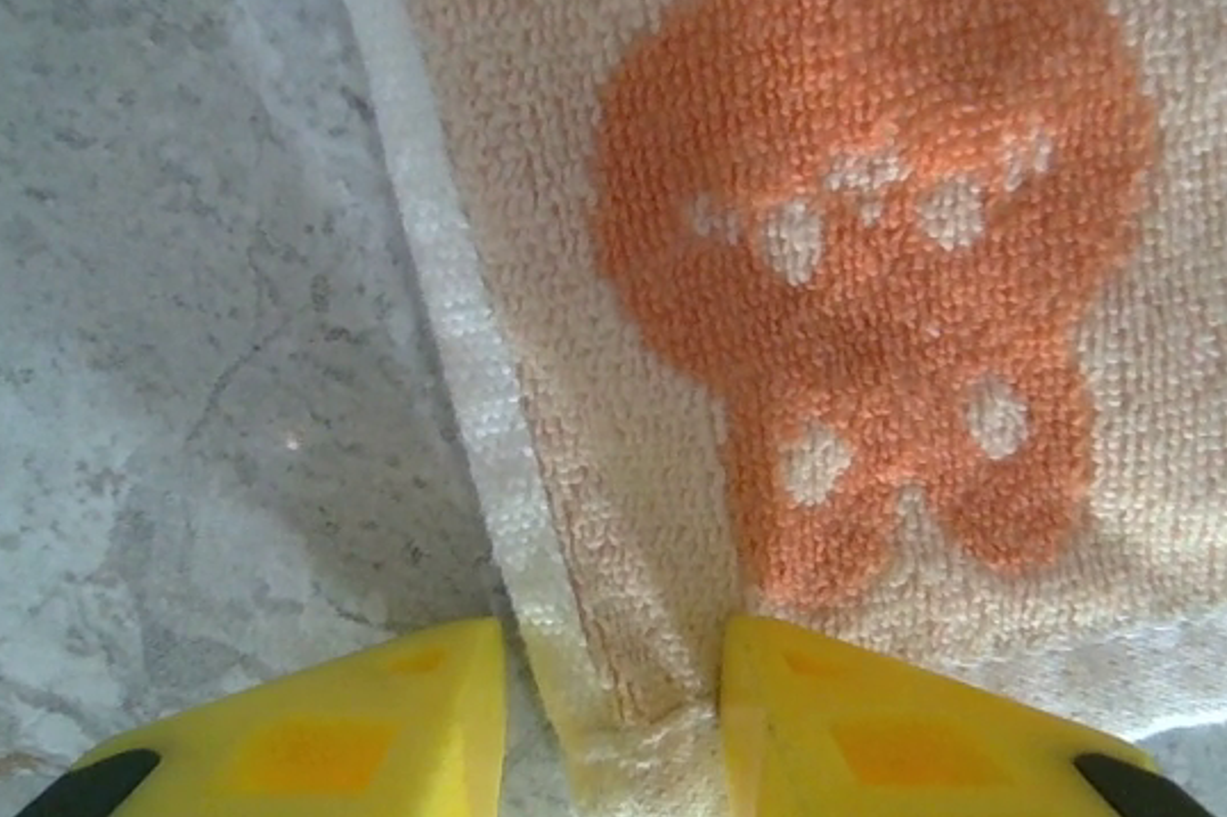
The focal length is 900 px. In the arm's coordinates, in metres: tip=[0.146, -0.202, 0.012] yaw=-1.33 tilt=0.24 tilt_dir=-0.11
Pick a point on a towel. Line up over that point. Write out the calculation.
Towel: pixel (849, 133)
Going straight down, the gripper lands at: (612, 666)
Offset right in the picture ≈ 0.023 m
Offset up in the picture ≈ 0.054 m
Picture right, in the arm's axes = (cos(yaw), sin(yaw)) = (cos(-1.33), sin(-1.33)) = (0.238, -0.971)
Picture up, in the arm's axes = (-sin(yaw), cos(yaw)) = (0.971, 0.238)
Move = offset right · picture right + offset up · picture up = 0.023 · (0.238, -0.971) + 0.054 · (0.971, 0.238) = (0.058, -0.009) m
Target = tip + move = (0.146, -0.202) + (0.058, -0.009) = (0.204, -0.211) m
Length of the move = √(0.058² + (-0.009)²) = 0.059 m
Lined up before moving (within 0.02 m)? 0.059 ≥ 0.02, so no
